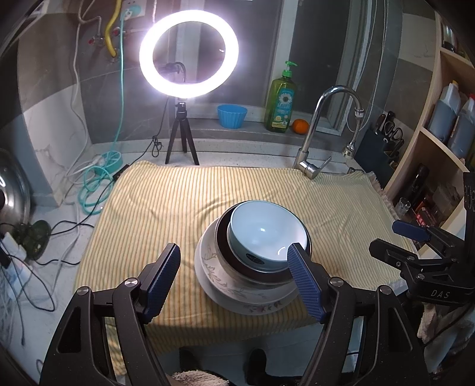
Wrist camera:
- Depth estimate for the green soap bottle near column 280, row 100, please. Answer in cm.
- It's roughly 55.9cm from the lens.
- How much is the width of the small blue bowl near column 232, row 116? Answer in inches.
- Probably around 3.8in.
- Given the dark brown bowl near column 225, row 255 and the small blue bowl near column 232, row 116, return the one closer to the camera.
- The dark brown bowl is closer to the camera.
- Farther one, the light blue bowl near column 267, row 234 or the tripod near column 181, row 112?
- The more distant is the tripod.
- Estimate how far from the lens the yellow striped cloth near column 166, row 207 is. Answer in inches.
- Estimated at 15.4in.
